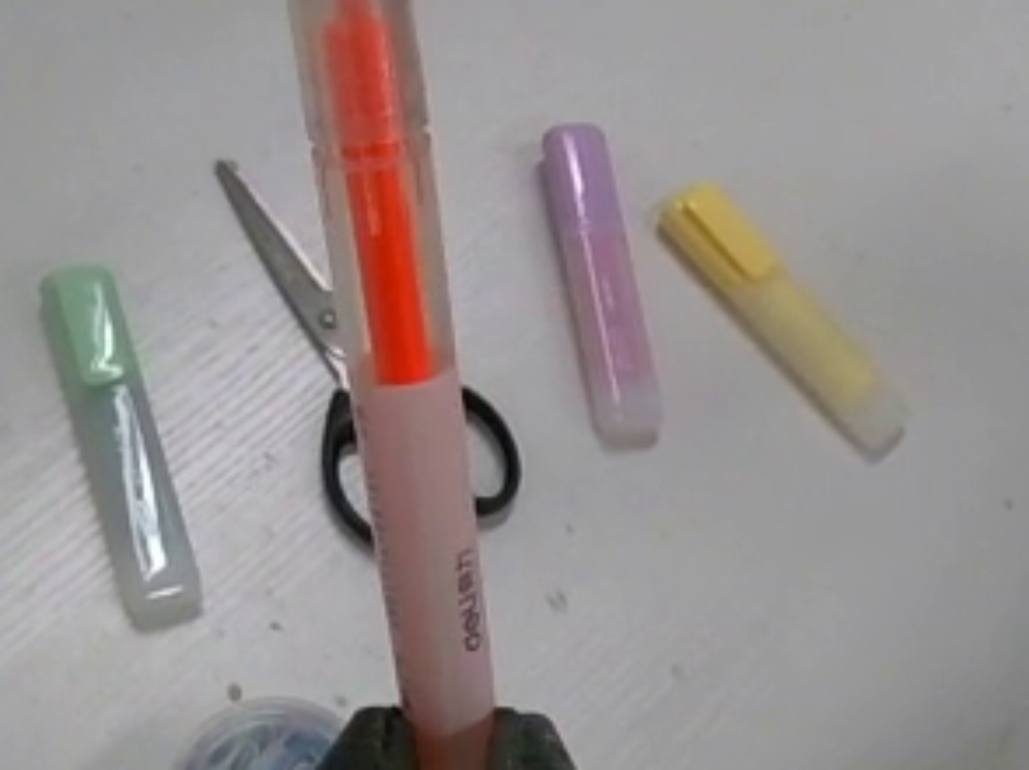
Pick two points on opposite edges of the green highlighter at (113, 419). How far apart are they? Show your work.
Real span ≈ 12.2 cm
Edge pixels: (71, 266), (171, 624)
Span in pixels = √((171 - 71)² + (624 - 266)²) = 372 px
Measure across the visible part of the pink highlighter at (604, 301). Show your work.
Real span ≈ 11.8 cm
Edge pixels: (568, 128), (635, 447)
Span in pixels = √((635 - 568)² + (447 - 128)²) = 326 px
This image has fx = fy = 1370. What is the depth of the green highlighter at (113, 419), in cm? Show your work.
Depth = focal length · real span / span in pixels = 1370 · 12.2 / 372 = 44.9 cm
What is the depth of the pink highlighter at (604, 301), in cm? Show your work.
Depth = focal length · real span / span in pixels = 1370 · 11.8 / 326 = 49.6 cm
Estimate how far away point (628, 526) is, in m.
0.47
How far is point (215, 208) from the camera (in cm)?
46.9
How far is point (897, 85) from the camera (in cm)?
55.3
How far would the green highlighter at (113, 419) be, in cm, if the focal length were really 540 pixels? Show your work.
Depth = focal length · real span / span in pixels = 540 · 12.2 / 372 = 17.7 cm
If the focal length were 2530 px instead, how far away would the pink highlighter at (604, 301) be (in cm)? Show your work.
Depth = focal length · real span / span in pixels = 2530 · 11.8 / 326 = 91.6 cm
